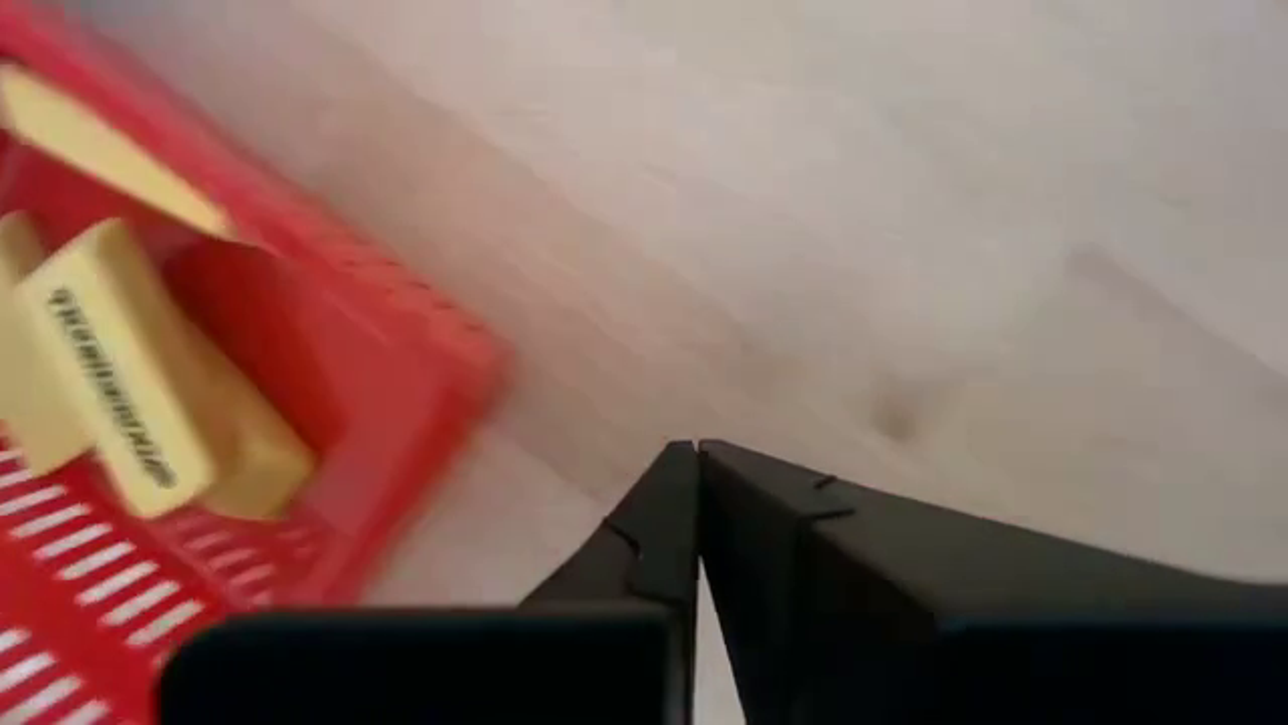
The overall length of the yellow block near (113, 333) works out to 5.5 centimeters.
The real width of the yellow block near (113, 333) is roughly 2.5 centimeters.
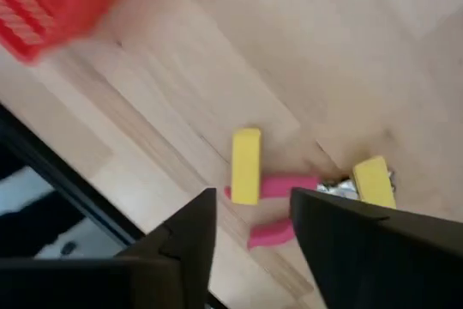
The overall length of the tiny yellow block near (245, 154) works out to 5.9 centimeters.
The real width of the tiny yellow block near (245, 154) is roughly 2.1 centimeters.
